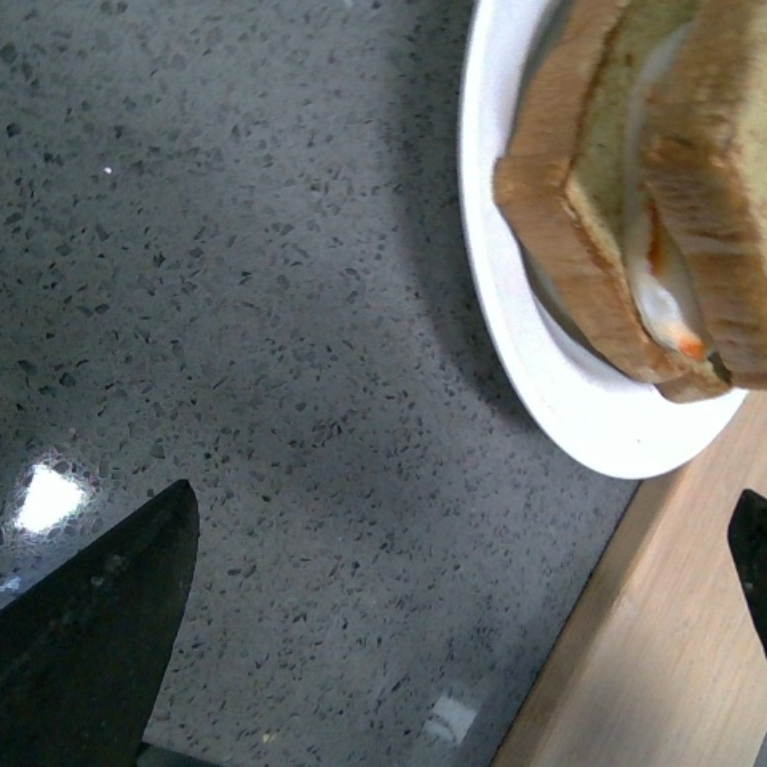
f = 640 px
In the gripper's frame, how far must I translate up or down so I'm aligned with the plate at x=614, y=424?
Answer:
4.5 centimeters down
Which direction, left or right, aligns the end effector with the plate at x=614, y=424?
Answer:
right
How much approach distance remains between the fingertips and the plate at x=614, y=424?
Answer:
9.4 centimeters
